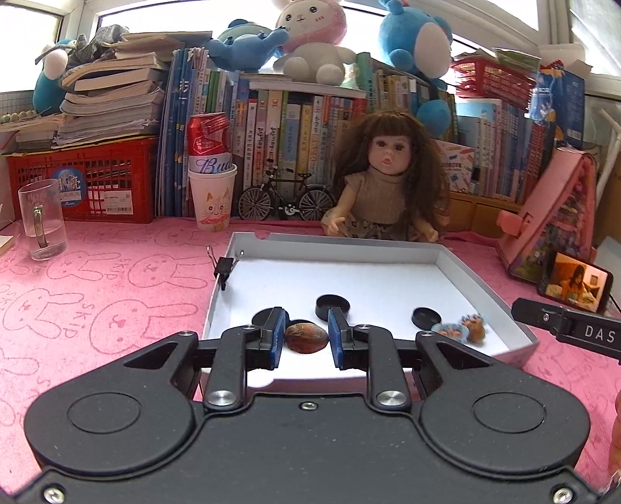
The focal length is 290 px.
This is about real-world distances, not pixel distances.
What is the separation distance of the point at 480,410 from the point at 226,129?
16.85 inches

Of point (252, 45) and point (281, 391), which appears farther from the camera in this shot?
point (252, 45)

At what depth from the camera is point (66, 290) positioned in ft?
0.798

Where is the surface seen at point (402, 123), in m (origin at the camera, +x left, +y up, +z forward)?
(-0.137, 0.176, 0.382)

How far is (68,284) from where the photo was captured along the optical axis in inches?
10.04

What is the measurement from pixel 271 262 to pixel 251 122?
0.856ft

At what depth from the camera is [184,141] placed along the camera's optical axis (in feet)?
1.416

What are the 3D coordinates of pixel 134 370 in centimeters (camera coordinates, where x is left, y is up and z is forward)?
(4.7, -3.4, 6.3)

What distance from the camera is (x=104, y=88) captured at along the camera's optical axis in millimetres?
344

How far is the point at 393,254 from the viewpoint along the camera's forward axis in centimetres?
40.1

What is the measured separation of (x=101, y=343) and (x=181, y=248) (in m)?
0.203

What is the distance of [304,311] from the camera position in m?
0.286

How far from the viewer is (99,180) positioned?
1.337 ft

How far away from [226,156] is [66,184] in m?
0.342

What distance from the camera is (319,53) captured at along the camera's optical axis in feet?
1.563

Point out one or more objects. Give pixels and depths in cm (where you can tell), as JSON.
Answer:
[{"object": "doll", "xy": [388, 183], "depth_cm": 43.7}, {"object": "white box lid", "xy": [516, 321]}, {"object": "binder clip", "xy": [225, 268], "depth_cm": 27.8}]

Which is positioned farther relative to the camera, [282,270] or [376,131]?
[376,131]
